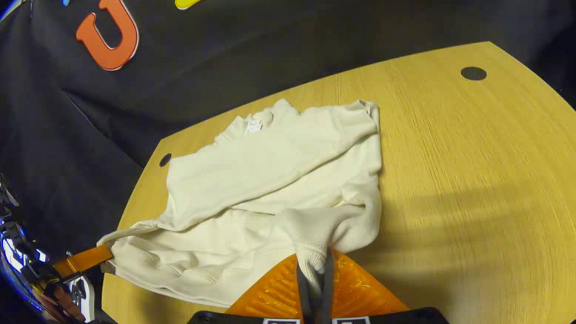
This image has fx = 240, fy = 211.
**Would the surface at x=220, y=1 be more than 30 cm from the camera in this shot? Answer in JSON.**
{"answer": true}

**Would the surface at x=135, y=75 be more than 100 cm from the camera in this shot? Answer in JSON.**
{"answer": false}

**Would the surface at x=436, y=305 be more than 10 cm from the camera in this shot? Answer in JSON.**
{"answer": true}

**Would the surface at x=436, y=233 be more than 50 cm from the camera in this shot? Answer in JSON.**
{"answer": false}

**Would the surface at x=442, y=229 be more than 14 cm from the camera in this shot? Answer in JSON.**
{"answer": true}

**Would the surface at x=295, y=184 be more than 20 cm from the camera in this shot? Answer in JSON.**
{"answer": true}

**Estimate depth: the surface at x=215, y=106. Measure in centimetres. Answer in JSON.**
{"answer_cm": 68.9}

